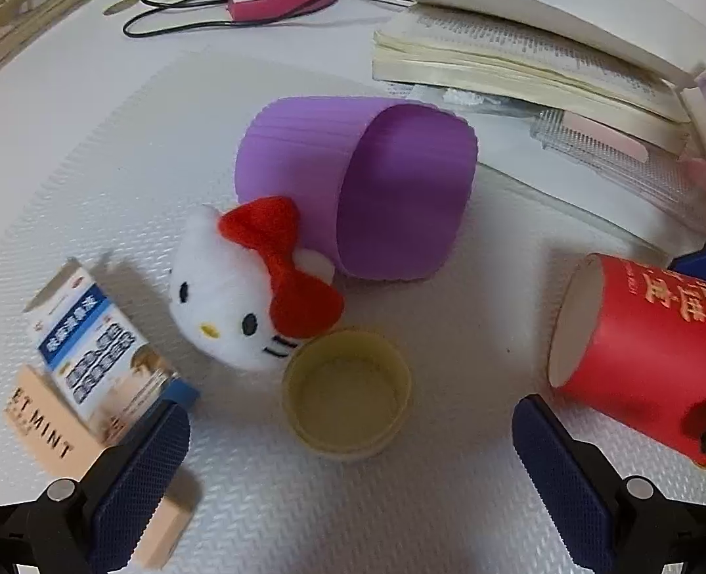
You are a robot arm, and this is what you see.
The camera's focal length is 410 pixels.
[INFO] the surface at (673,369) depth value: 0.095 m
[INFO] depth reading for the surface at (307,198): 0.120 m
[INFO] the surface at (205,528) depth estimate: 0.115 m
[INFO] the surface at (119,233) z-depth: 0.172 m
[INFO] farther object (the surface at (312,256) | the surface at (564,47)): the surface at (564,47)
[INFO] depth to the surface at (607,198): 0.191 m
